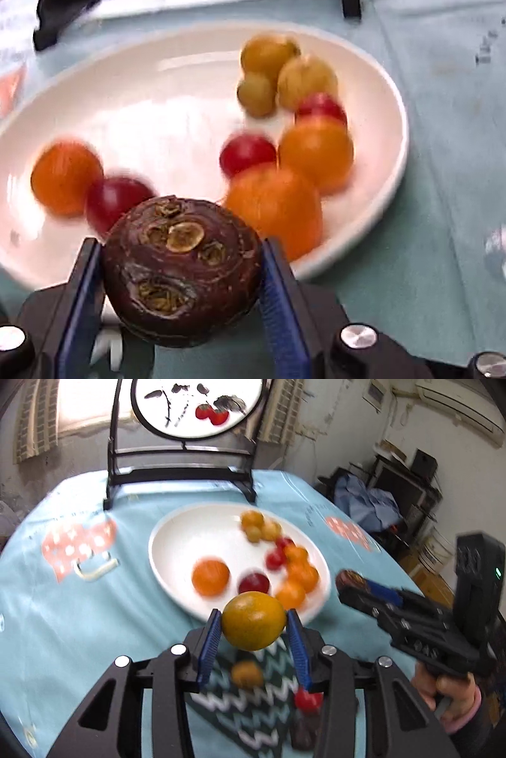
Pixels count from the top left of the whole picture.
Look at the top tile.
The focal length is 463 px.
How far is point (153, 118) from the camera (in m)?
0.33
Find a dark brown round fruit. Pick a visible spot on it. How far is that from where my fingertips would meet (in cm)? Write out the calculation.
Where the fingertips would meet: pixel (189, 261), depth ≈ 12.9 cm
Dark brown round fruit: pixel (181, 271), depth ≈ 10.9 cm
Ahead = object depth - fingertip depth = 10.9 - 12.9 = -2.0 cm
Right of the fingertips ≈ -0.2 cm
Down from the fingertips ≈ -0.3 cm
Distance = √(ahead² + right² + down²) = √((-2.0)² + (-0.2)² + (-0.3)²) = 2.0 cm
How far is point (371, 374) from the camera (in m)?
0.07
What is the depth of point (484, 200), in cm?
18.8
